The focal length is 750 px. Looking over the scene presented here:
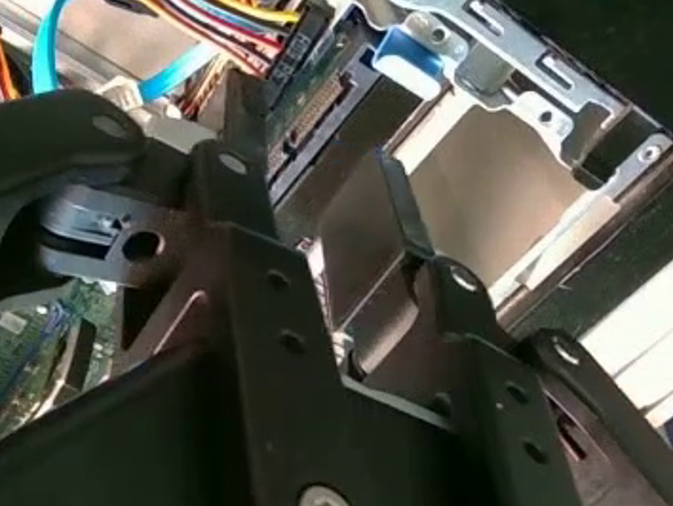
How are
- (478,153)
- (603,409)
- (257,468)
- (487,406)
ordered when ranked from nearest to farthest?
(257,468) < (487,406) < (603,409) < (478,153)

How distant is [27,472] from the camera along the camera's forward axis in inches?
2.41

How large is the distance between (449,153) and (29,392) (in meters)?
0.223

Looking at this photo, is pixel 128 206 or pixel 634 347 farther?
pixel 634 347

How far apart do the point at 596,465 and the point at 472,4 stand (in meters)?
0.096

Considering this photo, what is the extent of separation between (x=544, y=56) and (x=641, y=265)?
62mm

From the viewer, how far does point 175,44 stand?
32.7 cm

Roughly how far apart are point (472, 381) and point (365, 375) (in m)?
0.031

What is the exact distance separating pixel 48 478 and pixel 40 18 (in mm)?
301

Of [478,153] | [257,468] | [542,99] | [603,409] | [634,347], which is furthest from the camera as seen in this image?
[634,347]

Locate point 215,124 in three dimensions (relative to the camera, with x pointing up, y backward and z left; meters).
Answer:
(0.022, -0.129, 0.021)

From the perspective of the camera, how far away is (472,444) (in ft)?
0.291

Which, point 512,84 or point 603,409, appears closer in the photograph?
point 603,409

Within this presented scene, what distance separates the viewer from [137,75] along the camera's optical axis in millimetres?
333

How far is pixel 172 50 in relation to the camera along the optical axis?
0.328m

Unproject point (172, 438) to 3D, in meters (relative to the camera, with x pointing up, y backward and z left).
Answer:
(-0.018, -0.072, 0.016)

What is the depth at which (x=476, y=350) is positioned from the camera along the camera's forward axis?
0.101 meters

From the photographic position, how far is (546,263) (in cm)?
20.4

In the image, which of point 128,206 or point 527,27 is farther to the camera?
point 527,27

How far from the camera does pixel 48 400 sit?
32.9 centimetres

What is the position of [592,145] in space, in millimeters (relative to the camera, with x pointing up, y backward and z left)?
(26, -184, -60)

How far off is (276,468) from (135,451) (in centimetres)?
1.3

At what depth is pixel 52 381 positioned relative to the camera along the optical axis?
0.337m
